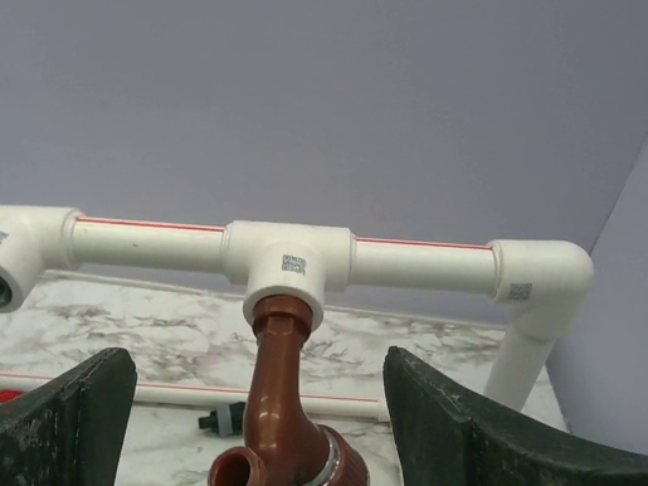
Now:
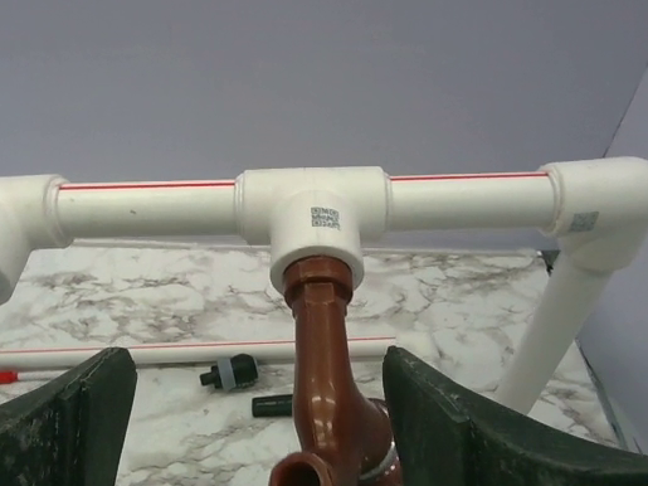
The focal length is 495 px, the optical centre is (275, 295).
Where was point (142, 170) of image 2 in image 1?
[166, 217]
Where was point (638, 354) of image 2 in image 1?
[621, 433]
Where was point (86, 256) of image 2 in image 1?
[102, 292]
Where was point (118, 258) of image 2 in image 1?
[132, 297]
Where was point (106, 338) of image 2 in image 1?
hidden
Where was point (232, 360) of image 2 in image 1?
[231, 407]
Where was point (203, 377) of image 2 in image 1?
[201, 420]
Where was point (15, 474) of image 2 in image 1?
on the gripper
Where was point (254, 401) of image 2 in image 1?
hidden
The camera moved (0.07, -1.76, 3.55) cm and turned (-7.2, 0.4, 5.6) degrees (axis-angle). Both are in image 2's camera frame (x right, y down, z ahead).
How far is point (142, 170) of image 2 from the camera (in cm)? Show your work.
In image 1: (166, 217)
Lens distortion: small
Without the rotation = (166, 217) rotated by (7.2, -0.4, -5.6) degrees = (149, 163)
Shift in x = 149 - 142 = 7 px, too small to triangulate
Estimated depth ~ 71.1 cm
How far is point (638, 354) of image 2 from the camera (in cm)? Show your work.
In image 1: (621, 433)
Lens distortion: small
Without the rotation = (621, 433) rotated by (7.2, -0.4, -5.6) degrees = (617, 335)
Shift in x = 617 - 638 = -21 px
Pixels from centre = 617 - 275 = 342 px
Depth = (focal length * move right - pixels from centre * move ahead) / shift = (495 * 0.07 - 342 * 3.55) / (-21) = (34.65 - 1214.1) / (-21) = -1179.45 / (-21) = 56.2 cm
